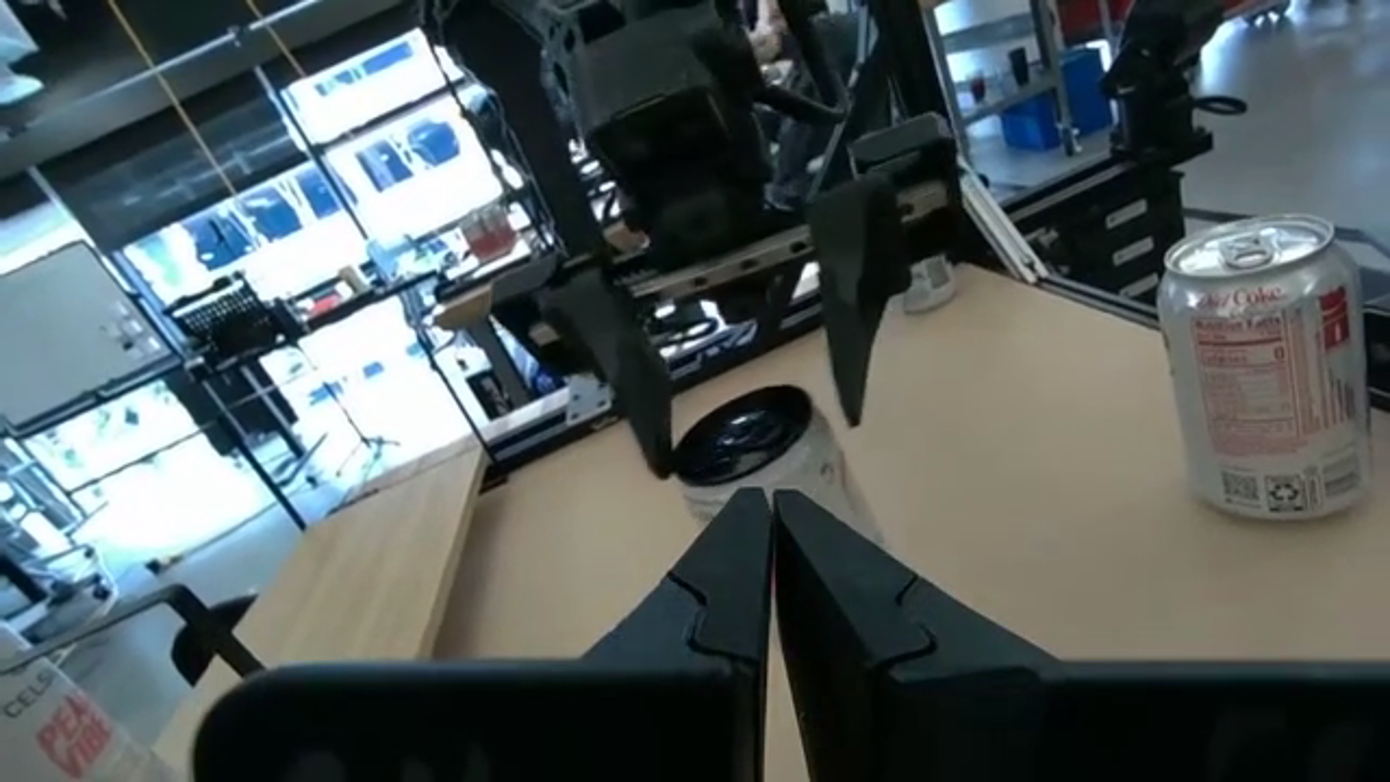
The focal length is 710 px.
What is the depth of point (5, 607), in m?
3.306
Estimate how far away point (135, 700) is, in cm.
228.5
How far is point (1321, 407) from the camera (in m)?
0.280
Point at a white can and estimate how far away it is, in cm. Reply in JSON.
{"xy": [765, 446], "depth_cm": 23.5}
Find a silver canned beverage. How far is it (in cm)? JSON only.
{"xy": [1262, 281], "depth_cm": 27.0}
